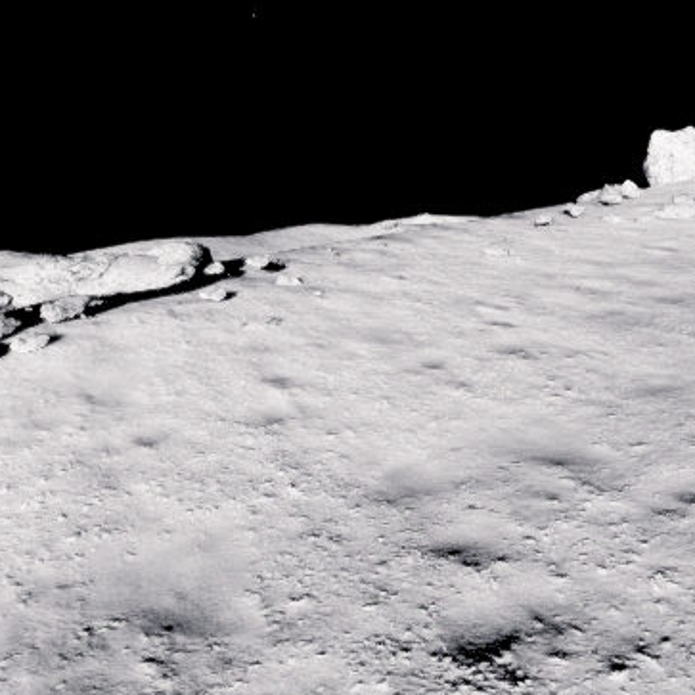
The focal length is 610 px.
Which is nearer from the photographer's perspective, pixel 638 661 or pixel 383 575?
pixel 638 661

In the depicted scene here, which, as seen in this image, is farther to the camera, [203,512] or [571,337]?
[571,337]

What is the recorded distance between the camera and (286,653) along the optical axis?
447cm

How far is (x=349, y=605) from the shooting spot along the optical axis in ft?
15.9

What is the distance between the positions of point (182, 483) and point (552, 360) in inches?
221

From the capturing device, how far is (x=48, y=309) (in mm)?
11038

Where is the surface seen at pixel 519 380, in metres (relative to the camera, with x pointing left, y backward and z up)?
(-2.49, -8.70, -0.45)

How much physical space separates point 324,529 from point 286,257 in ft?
35.4

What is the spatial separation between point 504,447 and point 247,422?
3.16 meters

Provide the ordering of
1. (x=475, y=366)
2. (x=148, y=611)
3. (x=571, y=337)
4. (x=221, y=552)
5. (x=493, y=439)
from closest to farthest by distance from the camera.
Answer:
(x=148, y=611) → (x=221, y=552) → (x=493, y=439) → (x=475, y=366) → (x=571, y=337)

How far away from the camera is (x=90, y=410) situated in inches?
321

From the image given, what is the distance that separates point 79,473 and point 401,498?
3486mm

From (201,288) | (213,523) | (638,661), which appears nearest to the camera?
(638,661)

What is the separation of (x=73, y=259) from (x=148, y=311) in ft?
7.51

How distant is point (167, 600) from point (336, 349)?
5.28 metres

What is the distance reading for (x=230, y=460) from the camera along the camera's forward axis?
7.10m

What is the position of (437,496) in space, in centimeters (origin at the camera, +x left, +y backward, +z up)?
(-93, -627, -150)

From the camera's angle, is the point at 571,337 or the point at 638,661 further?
the point at 571,337

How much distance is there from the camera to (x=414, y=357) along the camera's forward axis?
31.2 ft

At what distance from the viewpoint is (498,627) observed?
4.48 meters

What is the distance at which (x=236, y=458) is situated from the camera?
23.4ft

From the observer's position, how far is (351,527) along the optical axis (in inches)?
232

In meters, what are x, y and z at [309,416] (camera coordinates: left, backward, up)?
(0.47, -7.96, -0.86)
